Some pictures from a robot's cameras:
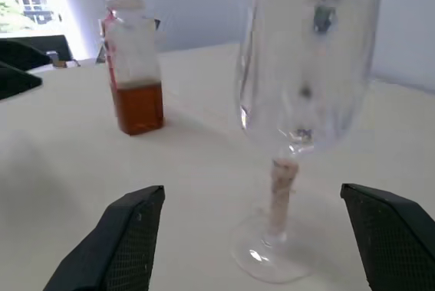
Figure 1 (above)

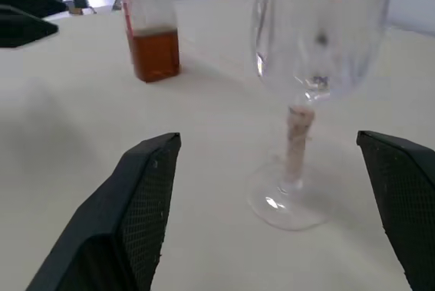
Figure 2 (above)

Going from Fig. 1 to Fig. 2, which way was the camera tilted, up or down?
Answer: down
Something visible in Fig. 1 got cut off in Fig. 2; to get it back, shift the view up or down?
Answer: up
